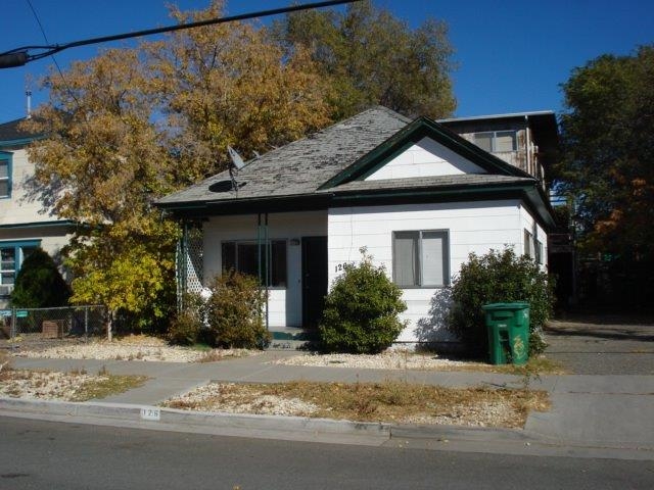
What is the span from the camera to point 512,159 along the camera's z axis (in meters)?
28.8

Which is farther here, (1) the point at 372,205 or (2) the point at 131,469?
(1) the point at 372,205

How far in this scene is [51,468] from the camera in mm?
7035

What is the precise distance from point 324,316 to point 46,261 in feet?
35.4

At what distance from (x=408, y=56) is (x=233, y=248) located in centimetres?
1989

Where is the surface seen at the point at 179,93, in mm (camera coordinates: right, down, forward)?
(-4789, -4922, 22797)

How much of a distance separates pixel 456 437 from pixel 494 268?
5532 mm

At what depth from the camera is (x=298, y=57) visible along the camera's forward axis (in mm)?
25516

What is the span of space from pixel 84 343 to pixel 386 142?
28.9 ft

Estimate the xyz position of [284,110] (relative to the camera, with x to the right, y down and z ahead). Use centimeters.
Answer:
(-140, -444, 2322)

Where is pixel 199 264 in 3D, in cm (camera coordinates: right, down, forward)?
(-322, 50, 1781)

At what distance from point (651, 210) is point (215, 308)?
14.5 m

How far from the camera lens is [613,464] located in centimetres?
704

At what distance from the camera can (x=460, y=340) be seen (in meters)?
13.7

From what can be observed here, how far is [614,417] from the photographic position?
8664 mm

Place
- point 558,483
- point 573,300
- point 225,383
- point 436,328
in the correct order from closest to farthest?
point 558,483
point 225,383
point 436,328
point 573,300

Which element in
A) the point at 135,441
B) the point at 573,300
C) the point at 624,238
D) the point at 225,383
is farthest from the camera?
the point at 573,300

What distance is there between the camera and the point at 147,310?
17766mm

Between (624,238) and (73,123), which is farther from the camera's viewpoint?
(624,238)

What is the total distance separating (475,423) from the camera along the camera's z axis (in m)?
8.44

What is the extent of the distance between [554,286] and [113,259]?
1055 cm

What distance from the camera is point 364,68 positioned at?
3356 cm

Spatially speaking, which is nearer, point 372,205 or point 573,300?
point 372,205
